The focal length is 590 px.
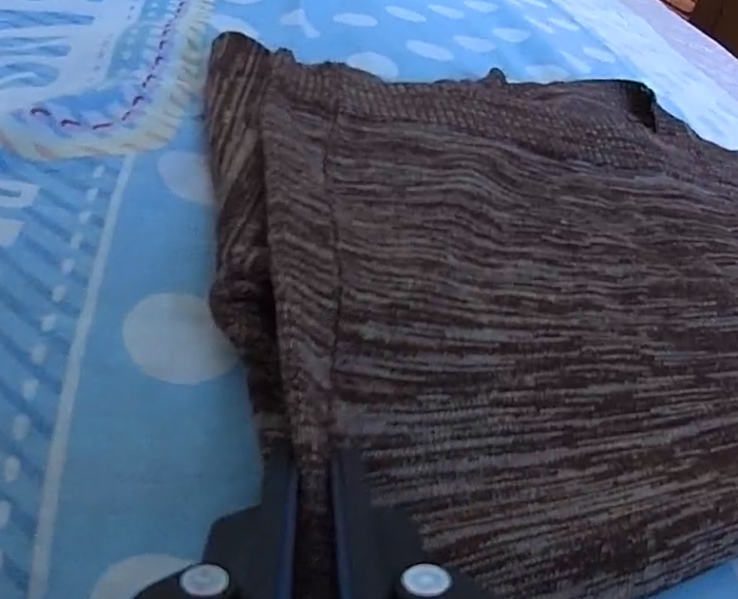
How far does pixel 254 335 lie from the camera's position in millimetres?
138

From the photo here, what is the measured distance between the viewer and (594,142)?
273 millimetres

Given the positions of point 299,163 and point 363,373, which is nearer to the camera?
point 363,373

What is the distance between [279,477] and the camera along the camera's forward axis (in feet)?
0.341

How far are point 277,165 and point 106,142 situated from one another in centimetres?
6.5

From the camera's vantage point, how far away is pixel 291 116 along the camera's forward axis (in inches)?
8.33

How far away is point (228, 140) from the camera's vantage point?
19.6 cm

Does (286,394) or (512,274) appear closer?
(286,394)

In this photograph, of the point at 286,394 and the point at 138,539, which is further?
the point at 286,394

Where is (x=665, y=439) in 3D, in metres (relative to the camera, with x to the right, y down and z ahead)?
(0.091, 0.041, 0.157)

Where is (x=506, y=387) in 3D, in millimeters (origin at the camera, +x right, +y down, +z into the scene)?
(37, 23, 153)

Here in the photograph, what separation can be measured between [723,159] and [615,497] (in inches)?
11.45

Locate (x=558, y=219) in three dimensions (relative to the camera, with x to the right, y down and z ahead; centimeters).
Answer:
(7.4, -3.1, 21.7)

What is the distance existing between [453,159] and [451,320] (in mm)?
83

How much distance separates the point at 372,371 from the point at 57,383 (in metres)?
0.076

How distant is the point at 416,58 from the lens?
32.7cm

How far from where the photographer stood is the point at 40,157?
0.174 metres

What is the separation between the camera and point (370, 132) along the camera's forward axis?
0.219 meters

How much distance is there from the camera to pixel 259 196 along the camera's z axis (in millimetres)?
171

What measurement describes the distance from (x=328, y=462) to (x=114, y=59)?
218 millimetres

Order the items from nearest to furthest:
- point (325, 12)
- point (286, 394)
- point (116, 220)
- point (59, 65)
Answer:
point (286, 394), point (116, 220), point (59, 65), point (325, 12)

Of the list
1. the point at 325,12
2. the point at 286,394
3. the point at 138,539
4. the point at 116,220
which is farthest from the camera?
the point at 325,12

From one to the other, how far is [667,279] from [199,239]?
0.174 meters
